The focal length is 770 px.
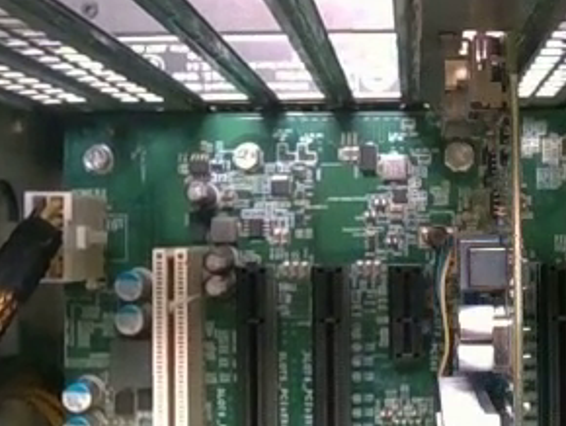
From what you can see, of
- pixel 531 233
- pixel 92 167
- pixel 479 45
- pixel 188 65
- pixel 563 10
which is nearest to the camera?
pixel 563 10

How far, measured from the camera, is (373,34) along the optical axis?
0.493ft

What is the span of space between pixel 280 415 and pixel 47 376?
0.065m

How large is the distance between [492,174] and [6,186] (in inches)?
5.09

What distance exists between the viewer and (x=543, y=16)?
0.126m

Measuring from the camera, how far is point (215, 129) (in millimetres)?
222

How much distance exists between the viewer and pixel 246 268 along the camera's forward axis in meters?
0.216

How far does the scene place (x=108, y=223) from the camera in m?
0.225

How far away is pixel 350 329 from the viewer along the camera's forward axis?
21.2 centimetres

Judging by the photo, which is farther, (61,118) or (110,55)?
(61,118)

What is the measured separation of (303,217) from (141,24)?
3.35 inches

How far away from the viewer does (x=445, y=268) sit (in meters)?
0.202

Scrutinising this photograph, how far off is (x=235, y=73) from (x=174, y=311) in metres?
0.067

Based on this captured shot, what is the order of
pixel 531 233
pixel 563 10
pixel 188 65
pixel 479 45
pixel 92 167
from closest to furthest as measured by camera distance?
pixel 563 10 < pixel 479 45 < pixel 188 65 < pixel 531 233 < pixel 92 167

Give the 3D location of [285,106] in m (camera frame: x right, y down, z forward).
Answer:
(0.001, -0.029, 0.217)

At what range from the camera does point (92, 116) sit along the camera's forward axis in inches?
8.94

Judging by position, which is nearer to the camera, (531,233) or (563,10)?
(563,10)

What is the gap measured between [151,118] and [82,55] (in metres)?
0.061

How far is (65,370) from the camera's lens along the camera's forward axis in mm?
226

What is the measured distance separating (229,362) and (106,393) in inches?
1.37

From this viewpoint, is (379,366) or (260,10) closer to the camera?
(260,10)

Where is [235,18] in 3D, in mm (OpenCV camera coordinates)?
(-8, -35, 141)

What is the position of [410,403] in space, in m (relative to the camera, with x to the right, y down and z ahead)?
(0.035, 0.053, 0.209)
